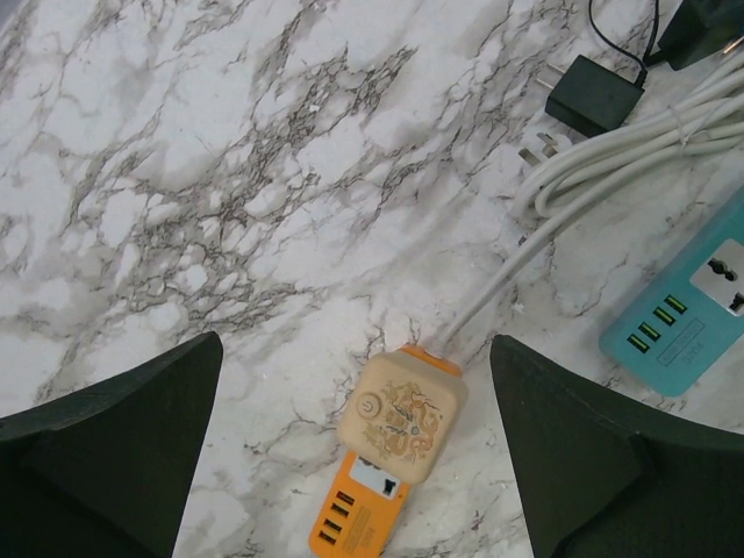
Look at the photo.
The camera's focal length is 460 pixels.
In a straight line, is the beige cube plug adapter at (409, 395) within 1.9 inches of where the gripper's fingertips are?
Answer:
no
To keep away from the black plug adapter at (593, 99), should the gripper head left or head right?
Answer:
left
On screen, is the beige cube plug adapter at (409, 395) positioned down or up compared with the black plug adapter at (593, 99)?
Answer:
down
In the direction the gripper is pointing, would moving 20 inches leave the fingertips short of the black plug adapter at (593, 99)?
Answer:
no
